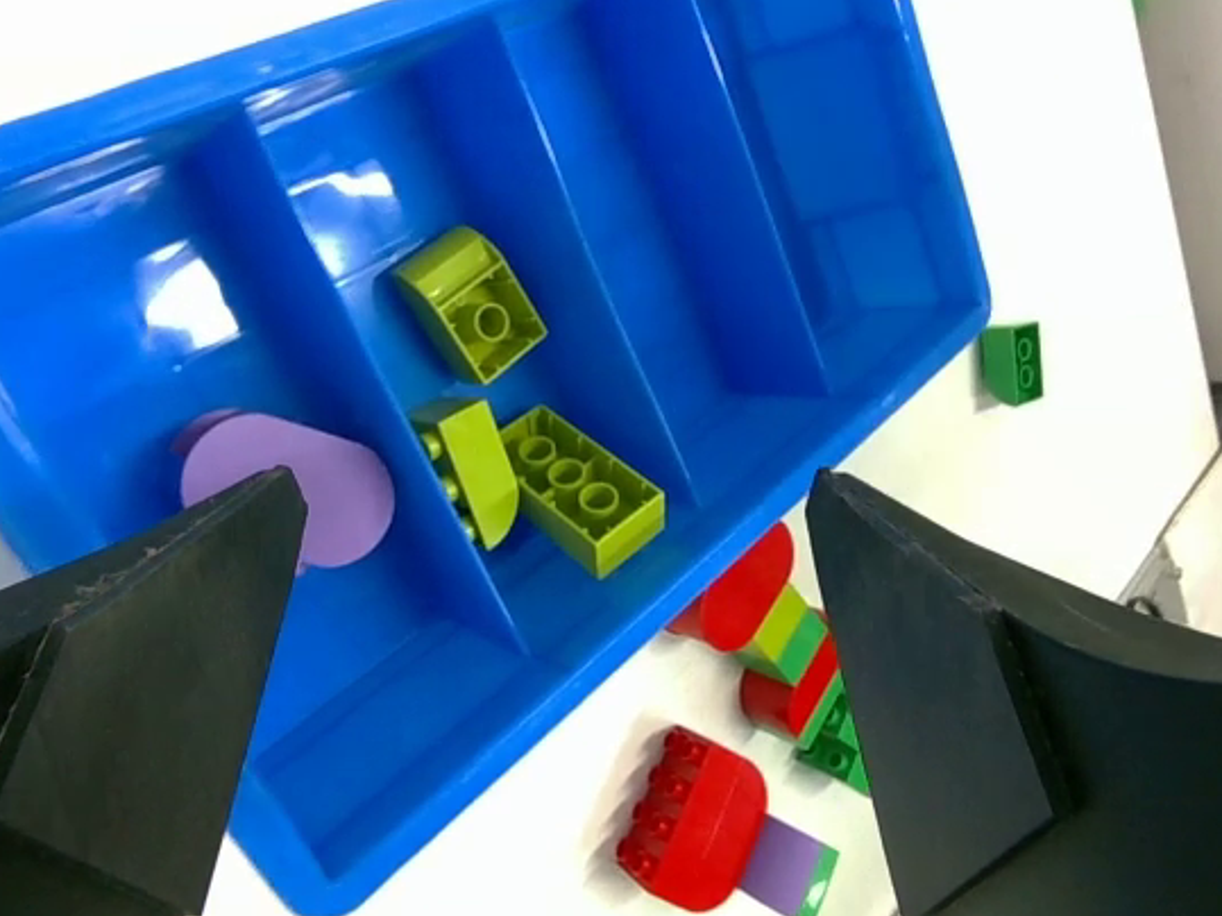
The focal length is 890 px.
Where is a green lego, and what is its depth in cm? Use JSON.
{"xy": [463, 293], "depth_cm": 29.8}
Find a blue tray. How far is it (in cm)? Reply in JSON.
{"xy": [676, 105], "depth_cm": 33.9}
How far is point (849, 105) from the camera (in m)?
0.380
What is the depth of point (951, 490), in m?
0.515
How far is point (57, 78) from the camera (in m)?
0.251
